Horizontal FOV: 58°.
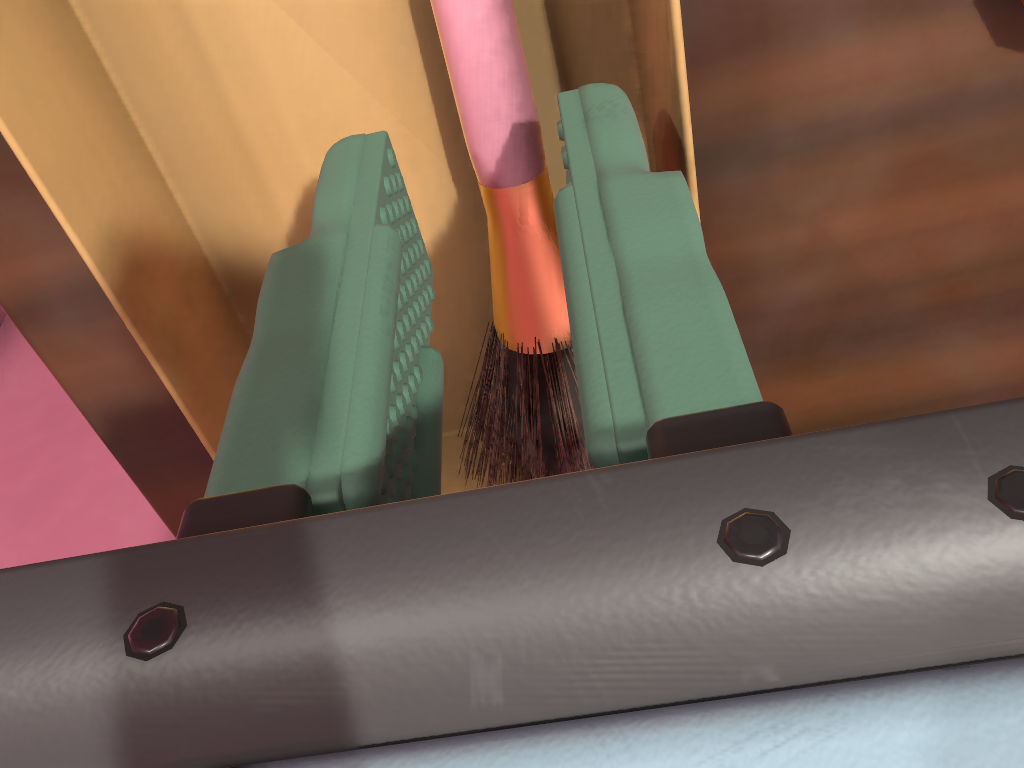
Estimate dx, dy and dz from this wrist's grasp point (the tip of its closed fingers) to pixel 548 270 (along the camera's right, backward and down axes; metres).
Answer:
(0.011, -0.030, 0.010)

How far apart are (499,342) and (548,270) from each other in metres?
0.02

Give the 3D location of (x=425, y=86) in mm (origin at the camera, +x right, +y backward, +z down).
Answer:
(-17, -177, -58)

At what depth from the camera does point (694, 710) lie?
0.05 meters

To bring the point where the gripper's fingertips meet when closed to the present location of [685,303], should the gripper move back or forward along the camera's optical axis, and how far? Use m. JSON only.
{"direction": "back", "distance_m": 0.054}

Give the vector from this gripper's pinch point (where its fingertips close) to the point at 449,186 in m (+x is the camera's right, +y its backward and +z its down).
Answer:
(-0.010, -0.042, -0.009)

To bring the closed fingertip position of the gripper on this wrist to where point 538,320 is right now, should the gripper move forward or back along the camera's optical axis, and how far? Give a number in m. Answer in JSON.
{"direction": "forward", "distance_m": 0.035}

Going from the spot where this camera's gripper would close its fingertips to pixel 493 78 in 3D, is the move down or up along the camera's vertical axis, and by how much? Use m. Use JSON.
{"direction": "up", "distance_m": 0.020}

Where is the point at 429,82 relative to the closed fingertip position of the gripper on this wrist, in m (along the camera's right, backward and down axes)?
(-0.012, -0.027, -0.026)

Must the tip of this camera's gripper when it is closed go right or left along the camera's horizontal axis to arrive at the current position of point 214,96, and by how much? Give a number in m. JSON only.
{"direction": "left", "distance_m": 0.053}

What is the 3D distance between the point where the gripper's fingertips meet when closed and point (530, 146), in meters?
0.02

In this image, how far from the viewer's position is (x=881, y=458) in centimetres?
6.4

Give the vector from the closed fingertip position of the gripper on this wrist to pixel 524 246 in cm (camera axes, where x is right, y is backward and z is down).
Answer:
(0.6, -2.7, 0.6)

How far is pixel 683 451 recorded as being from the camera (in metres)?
0.08

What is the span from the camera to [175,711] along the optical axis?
0.201 ft

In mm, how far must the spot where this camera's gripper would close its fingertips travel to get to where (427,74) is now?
40

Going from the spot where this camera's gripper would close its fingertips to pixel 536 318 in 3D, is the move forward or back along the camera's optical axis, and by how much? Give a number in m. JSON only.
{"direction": "forward", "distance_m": 0.034}

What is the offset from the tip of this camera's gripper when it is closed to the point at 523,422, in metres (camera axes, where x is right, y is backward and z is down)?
(0.006, -0.043, 0.040)

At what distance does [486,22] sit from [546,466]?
3.80 inches
